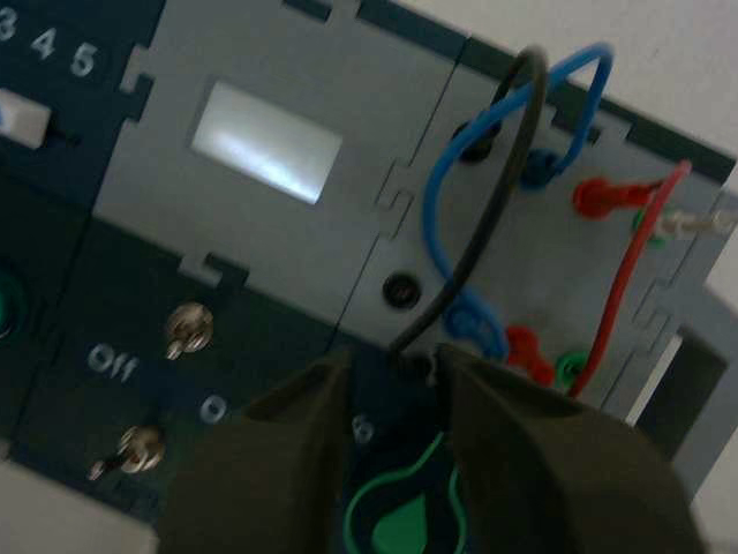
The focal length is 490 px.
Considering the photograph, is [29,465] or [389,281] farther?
[29,465]

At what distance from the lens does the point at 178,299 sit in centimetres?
18.0

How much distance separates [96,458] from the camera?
0.192m

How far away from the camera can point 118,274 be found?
0.180 meters

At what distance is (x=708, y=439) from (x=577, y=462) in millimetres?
140

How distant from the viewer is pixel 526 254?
17.0 cm

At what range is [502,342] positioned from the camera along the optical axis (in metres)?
0.171

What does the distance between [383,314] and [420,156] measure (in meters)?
0.057

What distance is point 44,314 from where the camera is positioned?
0.184m

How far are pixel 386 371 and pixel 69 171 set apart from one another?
0.136 metres

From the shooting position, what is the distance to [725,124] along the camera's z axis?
189 millimetres

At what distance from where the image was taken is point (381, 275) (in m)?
0.174

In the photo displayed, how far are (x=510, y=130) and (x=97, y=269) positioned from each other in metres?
0.156

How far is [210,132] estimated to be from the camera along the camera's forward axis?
171 millimetres

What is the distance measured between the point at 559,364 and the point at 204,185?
0.141 m

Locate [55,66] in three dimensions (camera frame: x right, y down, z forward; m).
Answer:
(-0.110, -0.074, 0.170)

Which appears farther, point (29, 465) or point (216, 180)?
point (29, 465)

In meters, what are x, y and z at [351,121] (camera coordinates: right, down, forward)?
(-0.006, -0.053, 0.168)

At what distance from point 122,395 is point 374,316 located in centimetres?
10.2

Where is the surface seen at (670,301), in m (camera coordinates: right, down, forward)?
(0.104, 0.009, 0.169)

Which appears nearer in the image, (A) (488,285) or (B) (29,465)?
(A) (488,285)
